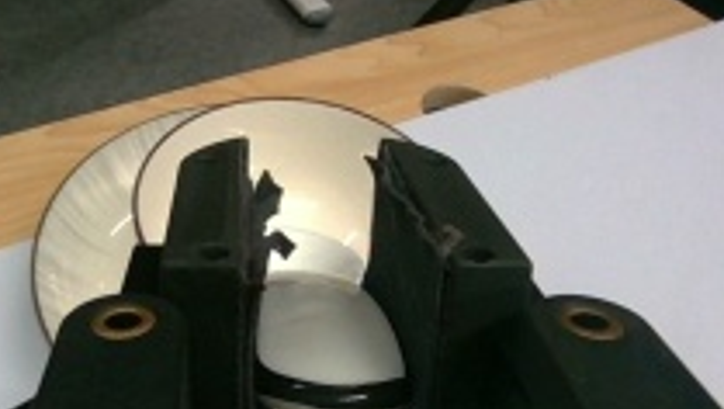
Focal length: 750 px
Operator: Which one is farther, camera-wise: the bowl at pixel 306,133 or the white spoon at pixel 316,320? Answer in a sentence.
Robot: My answer is the bowl.
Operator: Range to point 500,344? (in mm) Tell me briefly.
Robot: About 83 millimeters.
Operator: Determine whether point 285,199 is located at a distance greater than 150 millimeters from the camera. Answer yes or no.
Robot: Yes.
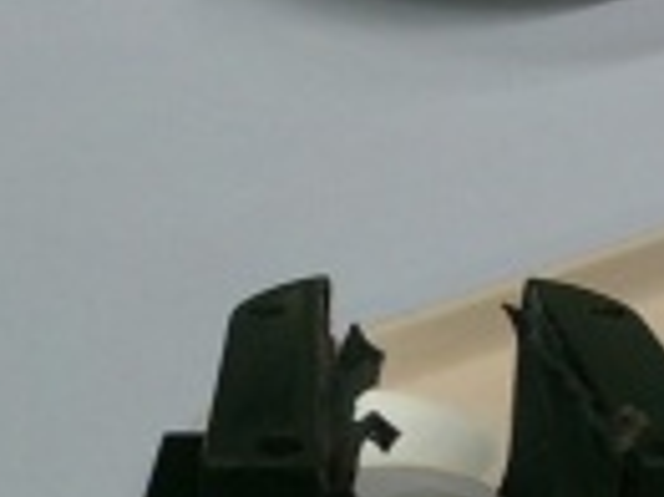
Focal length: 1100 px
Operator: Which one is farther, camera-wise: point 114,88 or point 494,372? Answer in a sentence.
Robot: My answer is point 114,88.
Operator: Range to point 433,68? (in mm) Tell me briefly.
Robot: About 283 millimeters.
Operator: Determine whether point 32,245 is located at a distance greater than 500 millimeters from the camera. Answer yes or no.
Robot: No.
